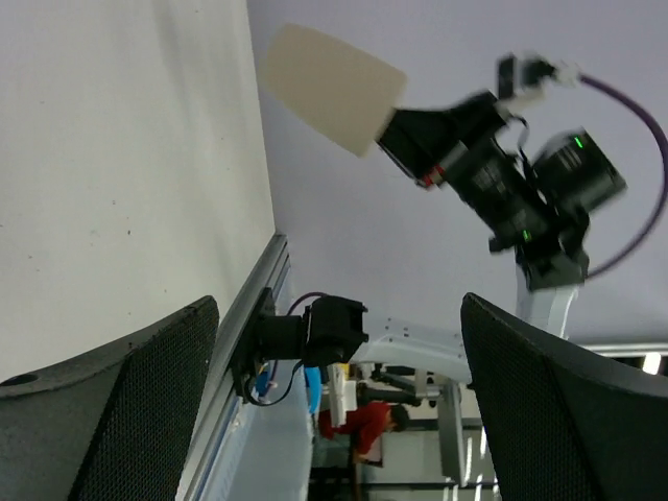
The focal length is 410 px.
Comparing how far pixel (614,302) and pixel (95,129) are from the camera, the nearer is pixel (95,129).
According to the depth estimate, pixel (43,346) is 21.0cm from the camera.
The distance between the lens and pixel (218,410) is 44.2cm.
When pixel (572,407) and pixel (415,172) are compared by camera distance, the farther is pixel (415,172).
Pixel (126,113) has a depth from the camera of 29.5cm.
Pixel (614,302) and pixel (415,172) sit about 74.8cm from each other.
